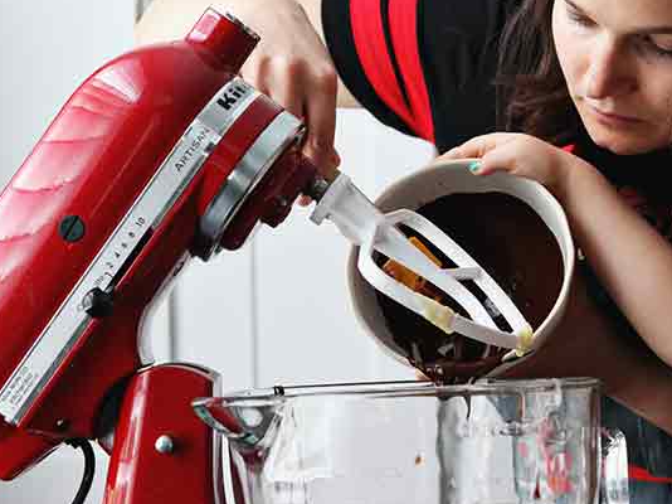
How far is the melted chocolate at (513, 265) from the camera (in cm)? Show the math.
Opposite edges: (472, 192), (474, 382)
Actual span ~ 12.6 cm
Apparent span = sqrt((474 - 472)**2 + (382 - 192)**2) = 190 px
Focal length ~ 1530 px
Distance = focal length * actual span / apparent span = 1530 * 12.6 / 190 = 101.5 cm
